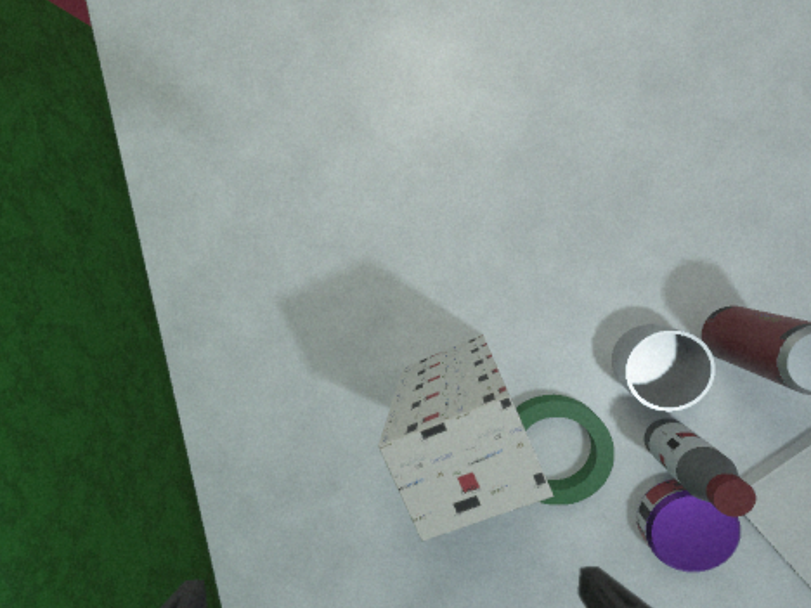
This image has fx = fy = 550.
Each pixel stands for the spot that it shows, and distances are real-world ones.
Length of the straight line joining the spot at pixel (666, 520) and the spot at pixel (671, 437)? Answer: 8.8 cm
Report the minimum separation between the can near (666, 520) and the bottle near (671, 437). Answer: 1.9 cm
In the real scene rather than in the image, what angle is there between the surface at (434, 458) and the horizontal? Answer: 0 degrees
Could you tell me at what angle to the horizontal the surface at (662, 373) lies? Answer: 0 degrees
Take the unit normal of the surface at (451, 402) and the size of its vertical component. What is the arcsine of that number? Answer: 0 degrees
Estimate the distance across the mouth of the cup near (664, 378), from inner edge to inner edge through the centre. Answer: 6.8 cm
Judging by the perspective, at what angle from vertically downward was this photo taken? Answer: 7 degrees
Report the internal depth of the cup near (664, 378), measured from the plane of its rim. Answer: 4.6 cm
